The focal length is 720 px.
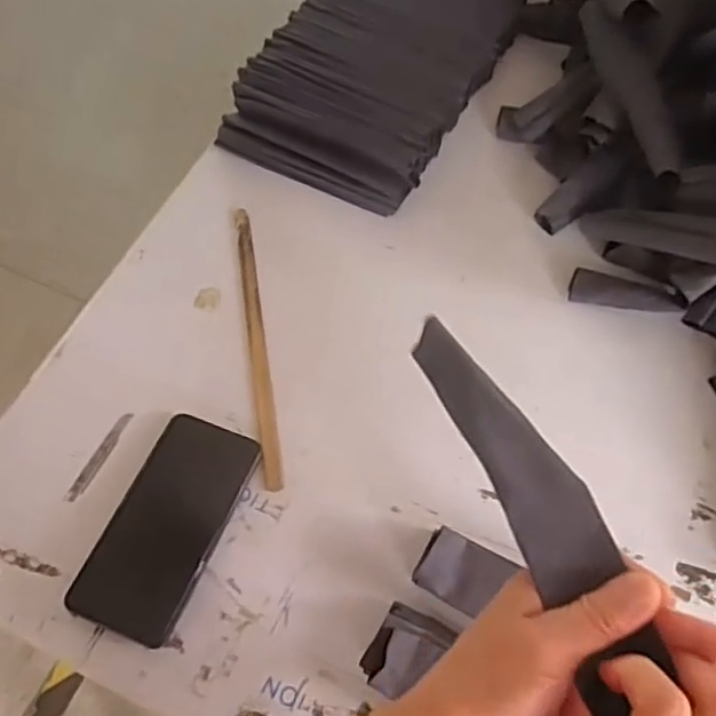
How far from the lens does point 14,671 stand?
118.3cm

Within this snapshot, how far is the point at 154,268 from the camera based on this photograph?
64.9 cm

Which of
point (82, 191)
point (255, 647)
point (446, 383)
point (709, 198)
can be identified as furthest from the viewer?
point (82, 191)

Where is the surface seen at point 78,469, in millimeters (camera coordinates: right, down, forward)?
(-218, 87, 558)

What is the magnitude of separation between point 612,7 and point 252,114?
0.33m

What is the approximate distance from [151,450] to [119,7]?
2.28 m

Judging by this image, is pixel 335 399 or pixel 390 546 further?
pixel 335 399

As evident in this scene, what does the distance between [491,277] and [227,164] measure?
10.64 inches

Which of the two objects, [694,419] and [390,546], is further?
[694,419]

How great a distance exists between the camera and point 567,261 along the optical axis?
0.66 meters

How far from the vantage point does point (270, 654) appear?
0.49 meters

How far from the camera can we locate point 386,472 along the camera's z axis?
0.56 m

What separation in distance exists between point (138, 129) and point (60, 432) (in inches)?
65.25

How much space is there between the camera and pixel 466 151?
72.4 cm

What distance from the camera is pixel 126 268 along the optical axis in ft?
2.13

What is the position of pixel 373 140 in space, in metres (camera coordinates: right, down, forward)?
(0.014, -0.197, 0.671)

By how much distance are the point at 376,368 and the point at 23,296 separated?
1.26 m

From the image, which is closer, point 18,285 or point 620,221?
point 620,221

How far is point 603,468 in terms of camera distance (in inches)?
22.87

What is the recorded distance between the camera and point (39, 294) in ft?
5.29

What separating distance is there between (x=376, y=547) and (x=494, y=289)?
0.831 ft

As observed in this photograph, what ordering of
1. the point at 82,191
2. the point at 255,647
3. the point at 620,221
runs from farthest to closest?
1. the point at 82,191
2. the point at 620,221
3. the point at 255,647

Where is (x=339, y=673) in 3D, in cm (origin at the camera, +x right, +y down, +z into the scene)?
(-1.3, 21.7, 48.6)
